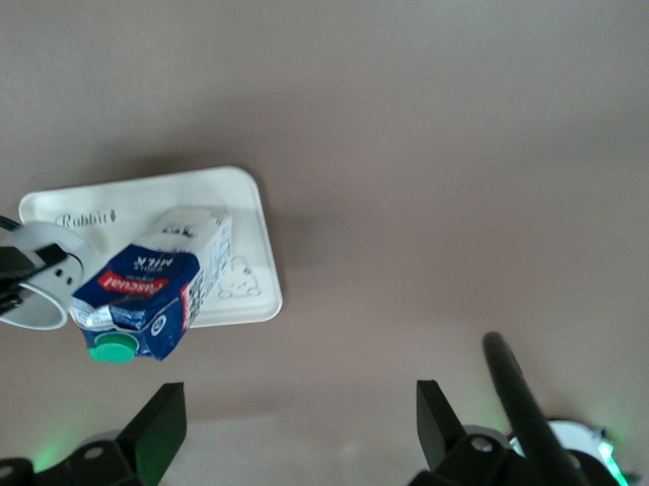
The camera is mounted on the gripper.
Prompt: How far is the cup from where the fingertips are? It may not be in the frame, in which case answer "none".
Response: 315 mm

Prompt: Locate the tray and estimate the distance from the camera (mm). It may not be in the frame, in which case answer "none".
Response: [243, 203], 475 mm

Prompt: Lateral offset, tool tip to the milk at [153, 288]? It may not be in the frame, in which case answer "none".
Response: 129 mm left

